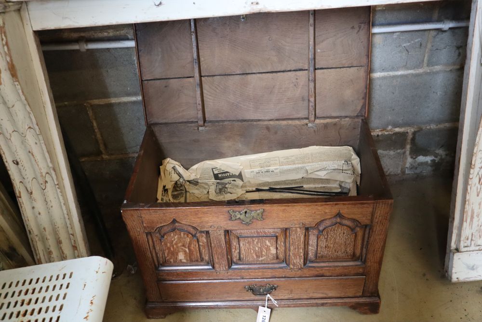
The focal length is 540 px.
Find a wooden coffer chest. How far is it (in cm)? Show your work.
Location: (249, 118)
Opposite edges: (254, 14), (257, 306)
Size in pixels = √((257 − 254)² + (306 − 14)²) = 292 px
Physical size ≈ 91.9 cm
Depth = focal length × physical size / size in pixels = 540 × 91.9 / 292 = 170.0 cm
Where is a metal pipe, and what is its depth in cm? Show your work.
Location: (374, 29)
Opposite edges: (42, 46), (467, 23)
Size in pixels = √((467 − 42)² + (46 − 23)²) = 426 px
Physical size ≈ 140.4 cm
Depth = focal length × physical size / size in pixels = 540 × 140.4 / 426 = 178.0 cm
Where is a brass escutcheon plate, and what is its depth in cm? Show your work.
Location: (247, 215)
Opposite edges: (231, 216), (262, 215)
Size in pixels = √((262 − 231)² + (216 − 215)²) = 31 px
Physical size ≈ 8.5 cm
Depth = focal length × physical size / size in pixels = 540 × 8.5 / 31 = 148.1 cm
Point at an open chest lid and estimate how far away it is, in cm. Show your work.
Location: (255, 66)
Opposite edges: (139, 72), (368, 61)
Size in pixels = √((368 − 139)² + (72 − 61)²) = 229 px
Physical size ≈ 74.2 cm
Depth = focal length × physical size / size in pixels = 540 × 74.2 / 229 = 175.0 cm
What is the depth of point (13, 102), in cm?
146.6
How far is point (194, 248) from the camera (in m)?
1.54
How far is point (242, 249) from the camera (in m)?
1.54
